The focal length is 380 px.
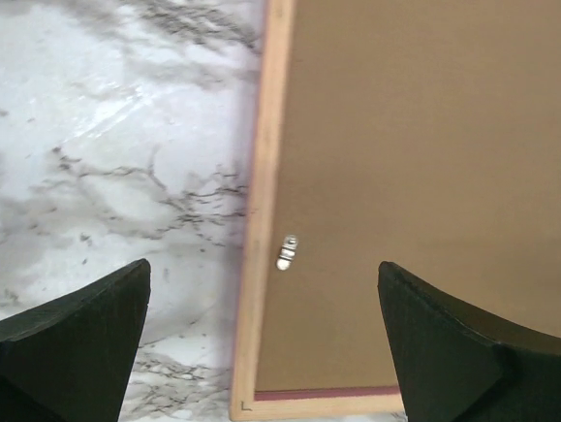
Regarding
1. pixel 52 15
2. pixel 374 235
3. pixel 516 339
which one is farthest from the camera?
pixel 374 235

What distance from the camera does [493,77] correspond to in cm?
26.5

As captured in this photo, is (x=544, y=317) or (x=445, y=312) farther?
(x=544, y=317)

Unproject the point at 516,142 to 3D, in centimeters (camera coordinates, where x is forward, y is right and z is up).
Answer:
(27.6, 17.3, 5.0)

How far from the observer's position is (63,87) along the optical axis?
21.6 cm

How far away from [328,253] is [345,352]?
0.247 feet

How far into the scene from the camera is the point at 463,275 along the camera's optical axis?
0.926 ft

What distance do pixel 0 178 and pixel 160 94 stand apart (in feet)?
0.336

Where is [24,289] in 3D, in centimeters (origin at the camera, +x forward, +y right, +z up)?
(22.6, -15.5, -4.7)

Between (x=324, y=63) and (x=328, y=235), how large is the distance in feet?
0.358

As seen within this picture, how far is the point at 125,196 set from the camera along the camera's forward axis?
23.2cm

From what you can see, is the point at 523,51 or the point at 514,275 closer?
the point at 523,51

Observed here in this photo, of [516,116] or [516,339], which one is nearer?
[516,339]

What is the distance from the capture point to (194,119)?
234mm

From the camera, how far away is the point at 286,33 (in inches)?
8.69

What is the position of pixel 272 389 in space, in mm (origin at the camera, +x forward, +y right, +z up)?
(260, -5, -124)

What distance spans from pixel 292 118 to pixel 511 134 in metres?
0.164

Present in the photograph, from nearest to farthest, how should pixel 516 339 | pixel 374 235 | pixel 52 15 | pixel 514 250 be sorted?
pixel 516 339
pixel 52 15
pixel 374 235
pixel 514 250

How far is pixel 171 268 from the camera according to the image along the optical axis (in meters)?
0.244

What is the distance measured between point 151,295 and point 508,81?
0.285 m

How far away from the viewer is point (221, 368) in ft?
0.857

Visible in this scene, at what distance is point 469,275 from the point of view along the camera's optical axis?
0.930ft

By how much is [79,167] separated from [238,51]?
0.118 metres
